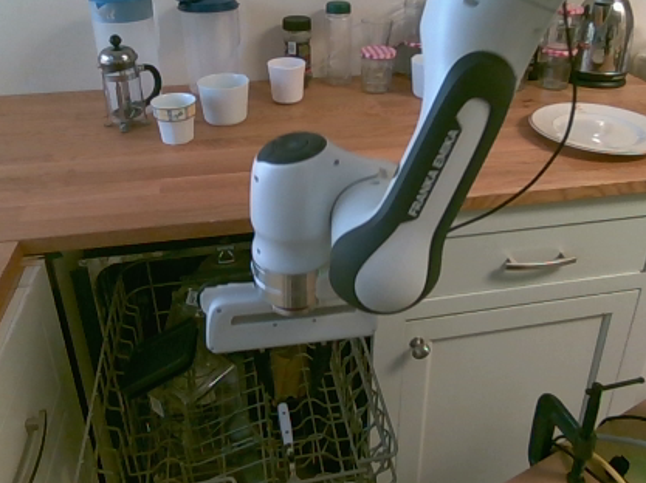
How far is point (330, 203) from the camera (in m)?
0.64
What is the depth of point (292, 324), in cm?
71.5
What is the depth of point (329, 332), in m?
0.73
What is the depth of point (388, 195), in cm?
61.9
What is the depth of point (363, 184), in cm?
64.3
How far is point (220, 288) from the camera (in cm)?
69.7
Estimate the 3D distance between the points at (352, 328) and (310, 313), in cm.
5.6
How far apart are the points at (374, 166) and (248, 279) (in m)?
0.19
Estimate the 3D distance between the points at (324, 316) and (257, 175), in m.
0.20
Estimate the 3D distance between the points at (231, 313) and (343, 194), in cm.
18.9
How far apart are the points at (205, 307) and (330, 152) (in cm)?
23.5
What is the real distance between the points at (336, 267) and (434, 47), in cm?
27.7
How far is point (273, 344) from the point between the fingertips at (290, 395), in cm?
10.9
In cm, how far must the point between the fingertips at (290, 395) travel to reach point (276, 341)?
11.3
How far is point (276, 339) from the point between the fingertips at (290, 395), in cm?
11.5
